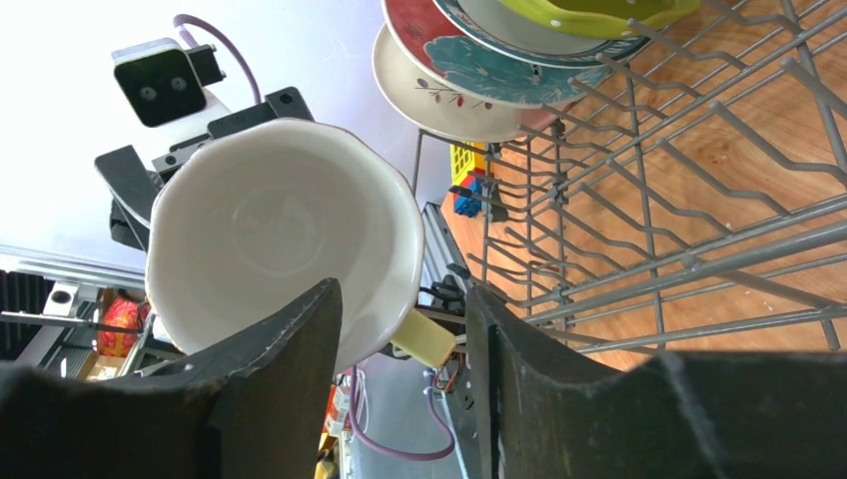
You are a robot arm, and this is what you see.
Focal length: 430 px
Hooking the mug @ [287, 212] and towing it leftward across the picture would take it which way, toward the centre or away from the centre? away from the centre
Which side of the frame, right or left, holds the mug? left
